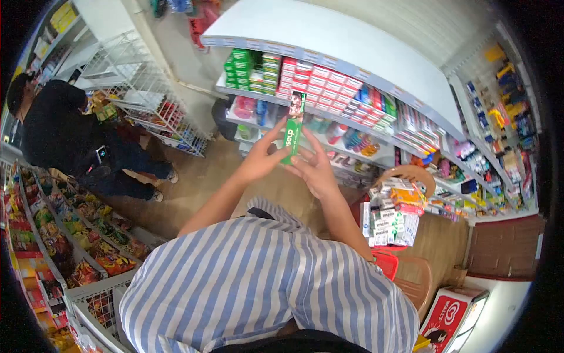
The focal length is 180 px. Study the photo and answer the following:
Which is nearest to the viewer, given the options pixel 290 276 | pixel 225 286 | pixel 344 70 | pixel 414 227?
pixel 225 286

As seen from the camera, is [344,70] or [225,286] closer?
[225,286]

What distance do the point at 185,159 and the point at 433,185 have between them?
5.663 feet

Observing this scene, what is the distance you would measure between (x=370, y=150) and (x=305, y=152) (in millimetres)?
491

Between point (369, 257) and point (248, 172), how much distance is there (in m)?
0.362

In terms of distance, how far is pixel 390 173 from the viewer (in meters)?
0.729

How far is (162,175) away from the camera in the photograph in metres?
1.286

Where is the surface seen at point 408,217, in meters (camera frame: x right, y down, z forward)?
(0.673, 0.211, 0.709)

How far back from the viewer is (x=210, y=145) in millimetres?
1472

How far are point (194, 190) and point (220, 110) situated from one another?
709mm

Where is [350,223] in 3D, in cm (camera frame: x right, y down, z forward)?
(17.4, 11.0, 37.6)

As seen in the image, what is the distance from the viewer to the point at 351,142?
737 millimetres

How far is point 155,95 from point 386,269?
156.2 centimetres

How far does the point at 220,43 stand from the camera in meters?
0.350

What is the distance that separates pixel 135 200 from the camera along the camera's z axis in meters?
1.229

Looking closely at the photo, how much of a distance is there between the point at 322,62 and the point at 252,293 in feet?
1.509

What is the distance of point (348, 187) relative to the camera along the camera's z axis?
135.5 cm

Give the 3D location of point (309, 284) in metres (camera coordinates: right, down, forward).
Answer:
(0.041, 0.128, 0.182)

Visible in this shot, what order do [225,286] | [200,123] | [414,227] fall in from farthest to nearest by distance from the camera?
1. [200,123]
2. [414,227]
3. [225,286]

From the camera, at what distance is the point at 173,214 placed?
1.379 metres

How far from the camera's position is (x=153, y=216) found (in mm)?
1300

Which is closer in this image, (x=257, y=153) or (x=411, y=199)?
(x=257, y=153)
